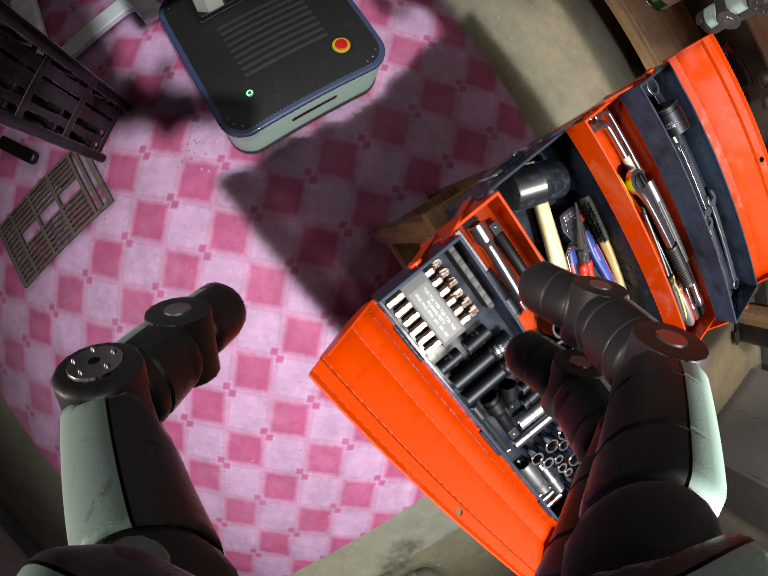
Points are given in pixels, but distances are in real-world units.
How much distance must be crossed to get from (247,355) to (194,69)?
2.829ft

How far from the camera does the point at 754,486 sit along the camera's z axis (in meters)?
1.200

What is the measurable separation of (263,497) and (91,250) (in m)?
1.052

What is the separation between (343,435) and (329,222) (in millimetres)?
711

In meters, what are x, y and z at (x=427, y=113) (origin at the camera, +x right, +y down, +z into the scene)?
(0.144, -0.577, 1.221)

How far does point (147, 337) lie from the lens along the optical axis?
100 mm

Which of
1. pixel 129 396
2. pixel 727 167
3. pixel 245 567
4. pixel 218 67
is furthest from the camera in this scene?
pixel 245 567

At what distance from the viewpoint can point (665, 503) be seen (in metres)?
0.038

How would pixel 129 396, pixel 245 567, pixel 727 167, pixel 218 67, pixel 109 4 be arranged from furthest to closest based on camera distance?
pixel 245 567, pixel 109 4, pixel 218 67, pixel 727 167, pixel 129 396

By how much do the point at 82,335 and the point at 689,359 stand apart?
4.941 feet

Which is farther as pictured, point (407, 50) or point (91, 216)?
point (407, 50)

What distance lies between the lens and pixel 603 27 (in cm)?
131.3

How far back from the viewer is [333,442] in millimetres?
1283

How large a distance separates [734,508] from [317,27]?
9.876 ft

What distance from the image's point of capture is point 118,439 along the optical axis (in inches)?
2.37

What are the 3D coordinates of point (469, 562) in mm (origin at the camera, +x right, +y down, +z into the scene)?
(386, 1239, 1465)

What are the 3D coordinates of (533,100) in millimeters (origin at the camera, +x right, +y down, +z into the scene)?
(554, -694, 1285)

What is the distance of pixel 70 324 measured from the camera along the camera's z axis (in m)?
1.069

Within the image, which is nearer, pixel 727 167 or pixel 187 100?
pixel 727 167

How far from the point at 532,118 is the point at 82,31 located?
1.691 metres

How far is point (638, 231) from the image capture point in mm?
462

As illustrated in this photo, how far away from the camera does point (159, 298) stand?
1.128m

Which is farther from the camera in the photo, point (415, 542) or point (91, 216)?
point (415, 542)
